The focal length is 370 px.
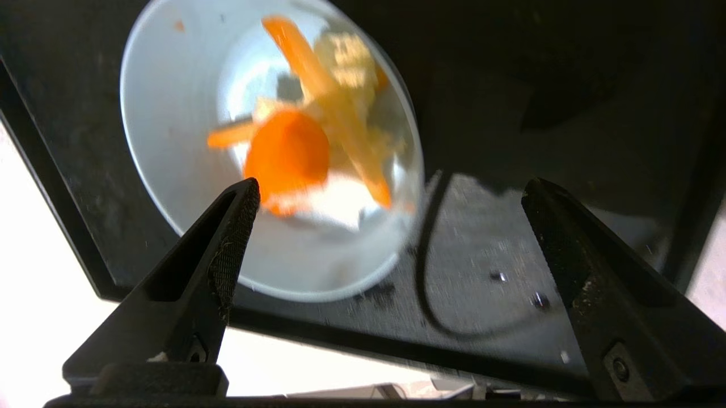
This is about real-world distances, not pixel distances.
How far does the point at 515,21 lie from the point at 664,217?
0.102 meters

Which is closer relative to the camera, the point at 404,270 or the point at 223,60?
the point at 223,60

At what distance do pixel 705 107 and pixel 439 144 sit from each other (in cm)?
9.6

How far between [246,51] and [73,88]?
0.525 ft

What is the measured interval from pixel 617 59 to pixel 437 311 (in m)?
0.149

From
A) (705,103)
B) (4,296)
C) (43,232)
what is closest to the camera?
(705,103)

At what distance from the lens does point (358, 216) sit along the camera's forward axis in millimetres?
172

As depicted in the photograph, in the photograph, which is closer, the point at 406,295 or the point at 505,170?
the point at 505,170

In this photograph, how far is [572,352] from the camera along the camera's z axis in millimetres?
193

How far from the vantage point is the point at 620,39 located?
12.8cm

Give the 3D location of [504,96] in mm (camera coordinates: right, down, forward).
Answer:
(58, -46, 150)

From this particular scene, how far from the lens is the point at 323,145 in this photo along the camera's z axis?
158mm

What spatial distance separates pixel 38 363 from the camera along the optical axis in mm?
490

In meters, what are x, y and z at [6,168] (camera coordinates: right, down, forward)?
(-0.301, -0.032, 0.303)

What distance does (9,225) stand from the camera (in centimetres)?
34.3

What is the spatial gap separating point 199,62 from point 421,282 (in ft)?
0.511

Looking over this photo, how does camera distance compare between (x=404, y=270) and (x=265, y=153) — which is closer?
(x=265, y=153)

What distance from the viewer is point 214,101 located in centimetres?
16.6

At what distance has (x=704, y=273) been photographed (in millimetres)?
156

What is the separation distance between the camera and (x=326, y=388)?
0.286 m

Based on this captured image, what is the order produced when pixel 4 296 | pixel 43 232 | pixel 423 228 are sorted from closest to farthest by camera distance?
pixel 423 228 < pixel 43 232 < pixel 4 296

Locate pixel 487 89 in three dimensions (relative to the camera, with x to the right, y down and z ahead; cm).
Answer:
(5.1, -4.8, 15.1)

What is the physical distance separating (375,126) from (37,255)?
1.278 feet
